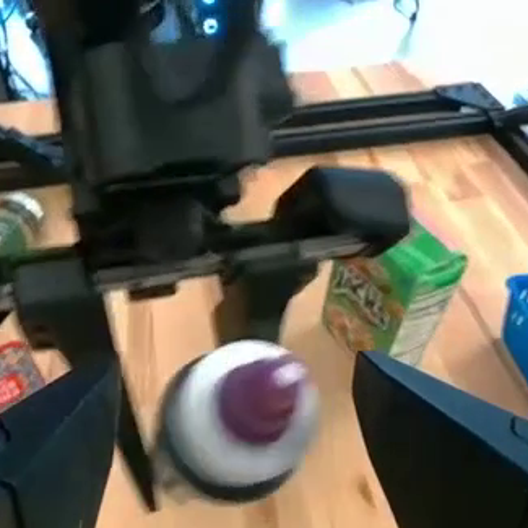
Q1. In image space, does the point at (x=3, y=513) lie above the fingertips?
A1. No.

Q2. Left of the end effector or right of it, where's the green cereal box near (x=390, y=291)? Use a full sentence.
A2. From the hand's current position, the green cereal box near (x=390, y=291) is to the right.

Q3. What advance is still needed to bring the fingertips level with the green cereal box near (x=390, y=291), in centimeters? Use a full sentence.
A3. The forward distance from the fingertips along the gripper's axis to the green cereal box near (x=390, y=291) is 21.7 cm.

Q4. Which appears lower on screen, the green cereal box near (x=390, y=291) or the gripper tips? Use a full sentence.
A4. The gripper tips are lower in the photo.

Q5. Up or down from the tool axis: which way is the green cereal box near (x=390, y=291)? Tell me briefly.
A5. It's down in the gripper's frame.

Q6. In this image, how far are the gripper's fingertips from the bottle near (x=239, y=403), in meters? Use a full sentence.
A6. From the fingertips, the distance to the bottle near (x=239, y=403) comes to 0.008 m.

